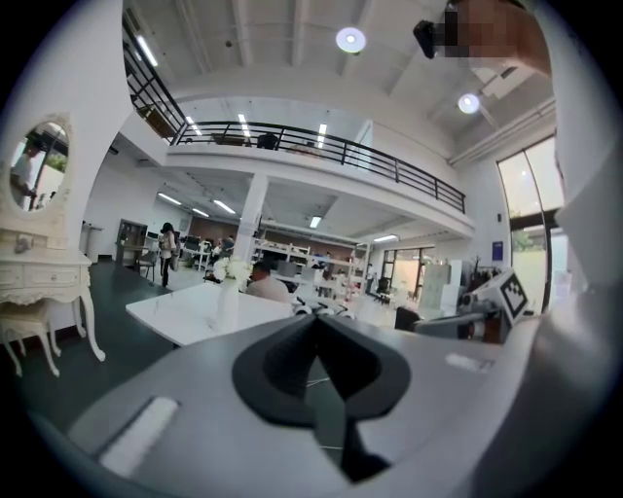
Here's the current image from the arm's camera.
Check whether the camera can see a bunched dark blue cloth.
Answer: no
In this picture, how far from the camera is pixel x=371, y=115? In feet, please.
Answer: 9.9
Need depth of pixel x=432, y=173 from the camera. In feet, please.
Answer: 10.5
